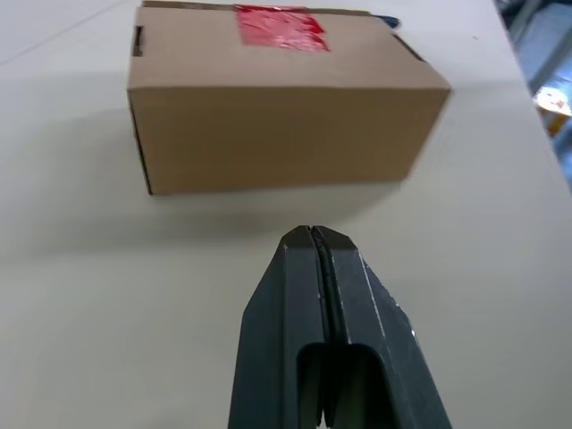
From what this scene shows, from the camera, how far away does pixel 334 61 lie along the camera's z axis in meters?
0.167

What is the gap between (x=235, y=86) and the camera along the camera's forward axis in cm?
14.0

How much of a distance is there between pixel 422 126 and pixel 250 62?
9.1 cm

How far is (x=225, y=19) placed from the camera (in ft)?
0.620

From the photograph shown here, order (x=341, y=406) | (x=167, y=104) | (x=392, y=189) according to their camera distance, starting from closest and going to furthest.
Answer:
(x=341, y=406)
(x=167, y=104)
(x=392, y=189)

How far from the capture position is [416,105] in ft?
0.557

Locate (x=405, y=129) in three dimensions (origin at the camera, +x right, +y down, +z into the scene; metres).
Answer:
(0.061, -0.043, 0.178)

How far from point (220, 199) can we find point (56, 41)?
0.222 metres

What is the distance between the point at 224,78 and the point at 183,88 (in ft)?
0.058

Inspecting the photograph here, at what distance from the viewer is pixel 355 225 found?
173 mm

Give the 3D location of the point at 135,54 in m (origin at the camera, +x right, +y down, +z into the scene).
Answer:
(-0.064, -0.069, 0.150)

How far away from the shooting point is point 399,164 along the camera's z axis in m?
0.194

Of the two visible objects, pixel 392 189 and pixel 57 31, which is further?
pixel 57 31

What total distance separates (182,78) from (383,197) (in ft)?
0.377

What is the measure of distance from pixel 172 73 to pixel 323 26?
0.330 feet

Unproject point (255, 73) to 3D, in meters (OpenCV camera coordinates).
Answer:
(-0.013, -0.060, 0.148)

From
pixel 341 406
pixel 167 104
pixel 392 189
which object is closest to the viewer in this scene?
pixel 341 406

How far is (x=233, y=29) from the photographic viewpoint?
0.589ft

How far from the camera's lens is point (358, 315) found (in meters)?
0.060

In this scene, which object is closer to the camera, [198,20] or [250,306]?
[250,306]

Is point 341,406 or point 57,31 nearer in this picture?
point 341,406

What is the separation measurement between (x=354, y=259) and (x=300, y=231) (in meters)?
0.016

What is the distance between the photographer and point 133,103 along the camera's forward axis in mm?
136
